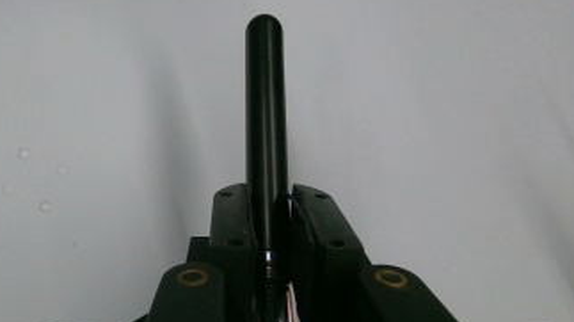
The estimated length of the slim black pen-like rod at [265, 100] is six centimetres.
